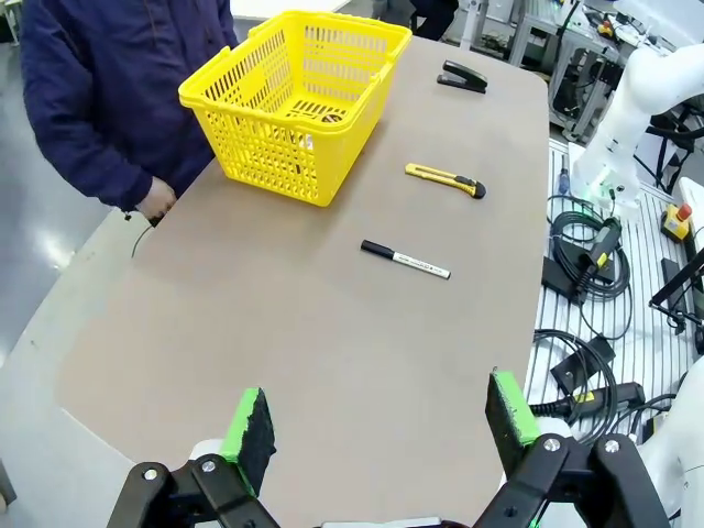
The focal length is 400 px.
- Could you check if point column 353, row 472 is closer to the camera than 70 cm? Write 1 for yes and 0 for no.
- 1
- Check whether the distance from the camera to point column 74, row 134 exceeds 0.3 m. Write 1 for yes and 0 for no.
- 1
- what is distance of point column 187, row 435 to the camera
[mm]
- 427 mm
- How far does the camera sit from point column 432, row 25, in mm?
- 2519 mm
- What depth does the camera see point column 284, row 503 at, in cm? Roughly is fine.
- 39 cm
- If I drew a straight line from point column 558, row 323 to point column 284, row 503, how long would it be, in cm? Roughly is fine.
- 59 cm
